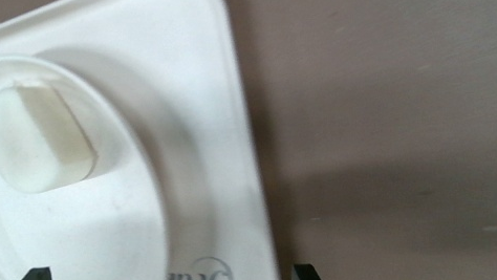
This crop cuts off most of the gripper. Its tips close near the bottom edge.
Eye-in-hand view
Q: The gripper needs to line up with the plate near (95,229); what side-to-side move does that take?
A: It's 5.4 centimetres to the left.
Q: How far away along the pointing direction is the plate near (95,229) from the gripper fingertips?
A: About 9.1 centimetres, forward only.
